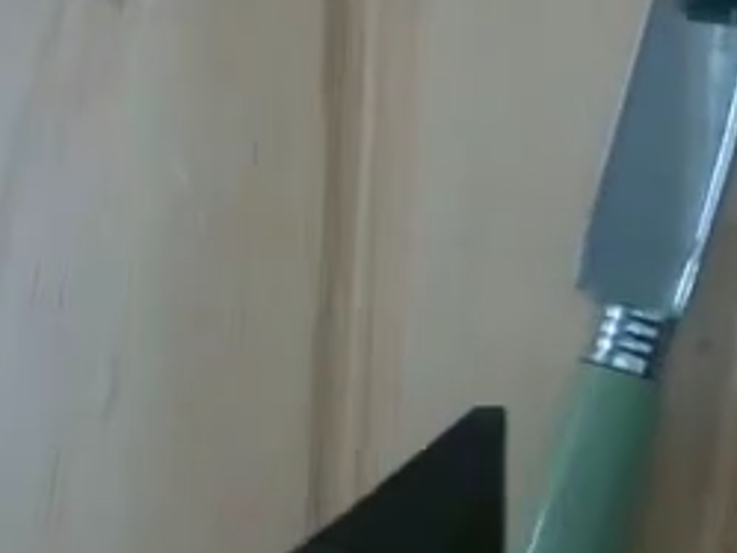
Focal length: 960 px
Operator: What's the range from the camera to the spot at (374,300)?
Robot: 0.149 m
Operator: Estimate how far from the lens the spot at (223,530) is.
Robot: 0.150 m
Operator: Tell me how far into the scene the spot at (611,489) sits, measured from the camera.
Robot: 0.129 m
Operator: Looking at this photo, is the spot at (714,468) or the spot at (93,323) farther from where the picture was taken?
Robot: The spot at (93,323)
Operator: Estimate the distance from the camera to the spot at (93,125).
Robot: 0.171 m
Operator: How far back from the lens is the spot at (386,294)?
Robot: 0.149 m
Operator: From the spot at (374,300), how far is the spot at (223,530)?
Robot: 0.041 m
